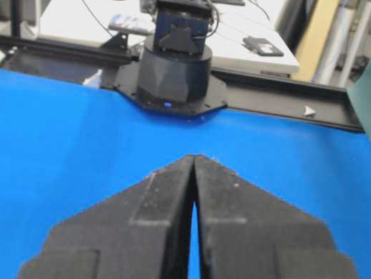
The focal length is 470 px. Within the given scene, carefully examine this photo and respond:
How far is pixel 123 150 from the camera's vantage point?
660 mm

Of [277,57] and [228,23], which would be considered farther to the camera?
[228,23]

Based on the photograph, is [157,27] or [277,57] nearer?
[157,27]

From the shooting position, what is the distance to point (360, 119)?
0.835 m

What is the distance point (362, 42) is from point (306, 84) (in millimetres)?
1691

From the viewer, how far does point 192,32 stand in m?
0.743

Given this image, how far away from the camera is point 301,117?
2.639 feet

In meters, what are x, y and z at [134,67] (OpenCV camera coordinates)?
(-0.092, -0.128, 0.838)

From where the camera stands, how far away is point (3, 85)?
0.740 m

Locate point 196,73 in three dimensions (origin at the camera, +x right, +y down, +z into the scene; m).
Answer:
(0.019, -0.107, 0.752)

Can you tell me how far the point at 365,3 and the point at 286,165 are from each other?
1.691 metres

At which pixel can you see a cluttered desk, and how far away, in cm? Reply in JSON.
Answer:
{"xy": [186, 12], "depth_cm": 73.7}

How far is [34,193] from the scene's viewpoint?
549 mm

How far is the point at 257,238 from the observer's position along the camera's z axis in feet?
0.270

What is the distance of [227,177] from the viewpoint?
12.4 cm

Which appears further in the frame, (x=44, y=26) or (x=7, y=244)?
(x=44, y=26)

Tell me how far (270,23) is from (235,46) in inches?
11.08
